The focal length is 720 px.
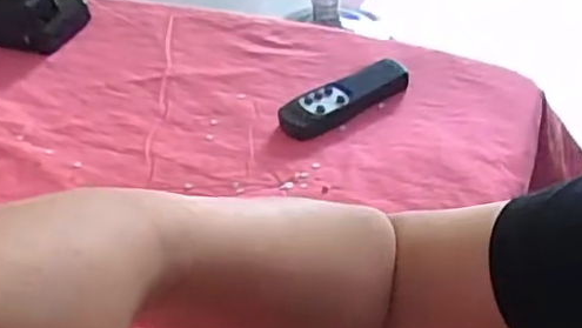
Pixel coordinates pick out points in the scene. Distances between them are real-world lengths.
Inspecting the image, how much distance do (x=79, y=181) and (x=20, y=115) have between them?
4.24 inches

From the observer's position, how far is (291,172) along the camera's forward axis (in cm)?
52.4

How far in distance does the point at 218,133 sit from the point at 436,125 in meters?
0.172

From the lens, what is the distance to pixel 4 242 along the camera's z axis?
6.67 inches

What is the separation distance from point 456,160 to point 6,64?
1.371 ft

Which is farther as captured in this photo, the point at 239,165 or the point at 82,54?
the point at 82,54

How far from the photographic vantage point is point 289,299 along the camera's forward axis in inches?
11.28

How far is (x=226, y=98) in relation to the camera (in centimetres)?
60.8

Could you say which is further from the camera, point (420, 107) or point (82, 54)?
point (82, 54)

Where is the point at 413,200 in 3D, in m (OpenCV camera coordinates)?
(0.083, 0.025, 0.485)

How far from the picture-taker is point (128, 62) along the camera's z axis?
66.1cm

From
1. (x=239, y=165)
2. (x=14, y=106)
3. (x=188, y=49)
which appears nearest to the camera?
(x=239, y=165)

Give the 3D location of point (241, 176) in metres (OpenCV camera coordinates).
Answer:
(-0.036, 0.010, 0.528)

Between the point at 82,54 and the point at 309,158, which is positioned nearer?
the point at 309,158

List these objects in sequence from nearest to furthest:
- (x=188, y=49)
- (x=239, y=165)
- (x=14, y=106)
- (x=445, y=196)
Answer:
1. (x=445, y=196)
2. (x=239, y=165)
3. (x=14, y=106)
4. (x=188, y=49)

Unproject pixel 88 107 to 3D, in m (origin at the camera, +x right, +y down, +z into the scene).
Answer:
(-0.170, -0.047, 0.606)

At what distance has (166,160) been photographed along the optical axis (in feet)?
1.789

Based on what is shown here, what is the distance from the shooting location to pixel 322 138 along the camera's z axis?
0.551 m

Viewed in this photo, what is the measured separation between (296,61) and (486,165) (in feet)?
0.698

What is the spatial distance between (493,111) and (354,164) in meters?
0.135

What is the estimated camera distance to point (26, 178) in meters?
0.535

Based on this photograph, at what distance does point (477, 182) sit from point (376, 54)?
0.708 feet

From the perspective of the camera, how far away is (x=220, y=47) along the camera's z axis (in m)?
0.674
